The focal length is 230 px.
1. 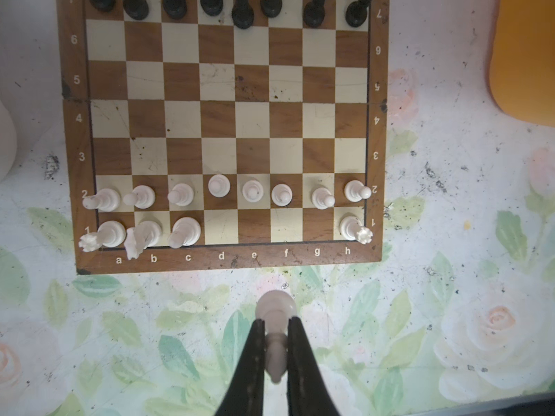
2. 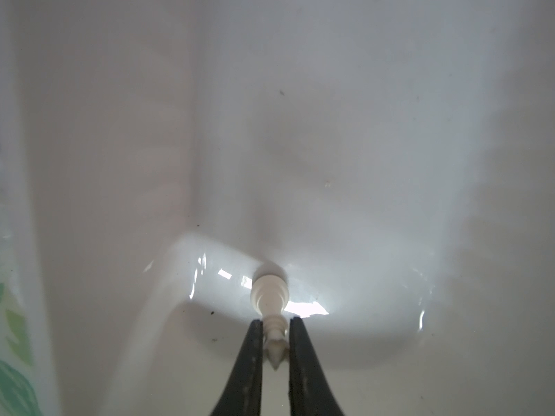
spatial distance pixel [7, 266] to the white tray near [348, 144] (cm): 18
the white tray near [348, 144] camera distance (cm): 11
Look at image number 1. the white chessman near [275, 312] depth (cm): 10
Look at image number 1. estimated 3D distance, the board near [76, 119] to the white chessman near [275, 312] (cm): 19
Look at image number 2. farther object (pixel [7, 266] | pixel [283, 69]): pixel [7, 266]
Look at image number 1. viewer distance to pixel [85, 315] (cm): 20
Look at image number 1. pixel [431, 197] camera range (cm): 21
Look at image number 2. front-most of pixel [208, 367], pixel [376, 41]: pixel [376, 41]
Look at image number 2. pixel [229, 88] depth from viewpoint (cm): 10
